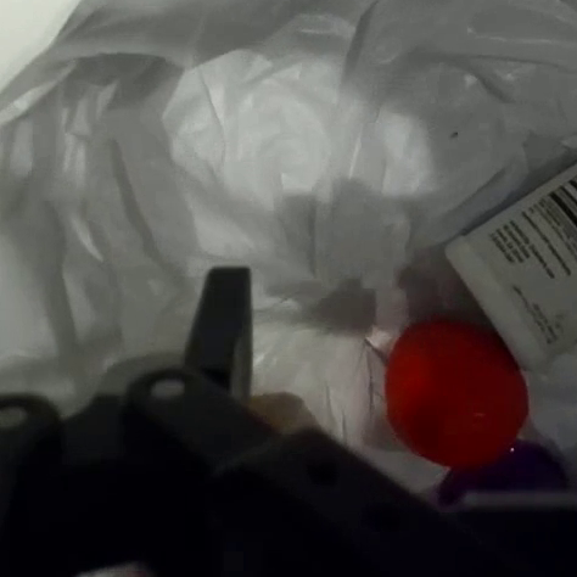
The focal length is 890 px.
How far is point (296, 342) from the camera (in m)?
0.294
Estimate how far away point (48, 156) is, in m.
0.200
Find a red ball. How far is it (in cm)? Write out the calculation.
Position in the image: (453, 374)
Edge pixels: (456, 320), (456, 468)
Size in pixels = 468 - 320 = 148 px
Actual size ~ 4.4 cm
Depth = focal length * actual size / size in pixels = 890 * 4.4 / 148 = 26.5 cm
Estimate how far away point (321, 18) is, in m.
0.271
